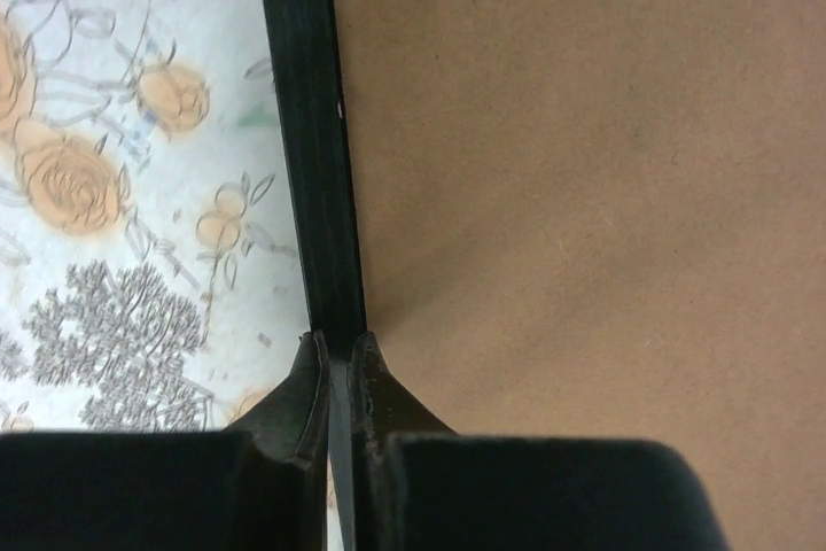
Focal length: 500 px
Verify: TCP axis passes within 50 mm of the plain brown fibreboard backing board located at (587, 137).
no
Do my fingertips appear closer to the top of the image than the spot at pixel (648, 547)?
yes
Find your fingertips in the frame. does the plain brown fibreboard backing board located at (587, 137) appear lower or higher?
higher
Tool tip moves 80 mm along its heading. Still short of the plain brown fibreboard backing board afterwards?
no
